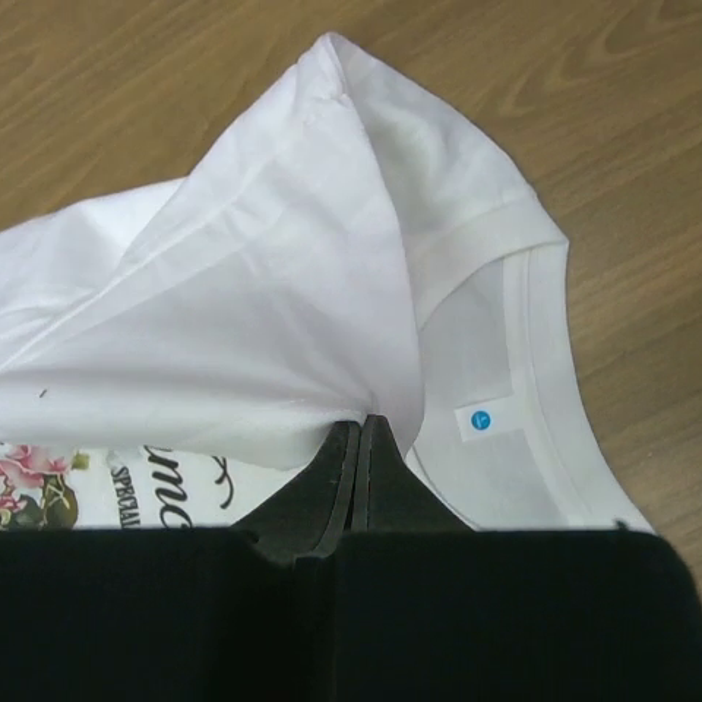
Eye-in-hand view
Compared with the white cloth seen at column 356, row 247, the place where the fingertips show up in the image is lower.
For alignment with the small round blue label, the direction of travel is right.
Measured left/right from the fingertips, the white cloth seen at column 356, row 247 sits 0.5 centimeters to the left.
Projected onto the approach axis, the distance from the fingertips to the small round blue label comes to 6.5 centimeters.
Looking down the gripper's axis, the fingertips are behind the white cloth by 9.1 centimeters.
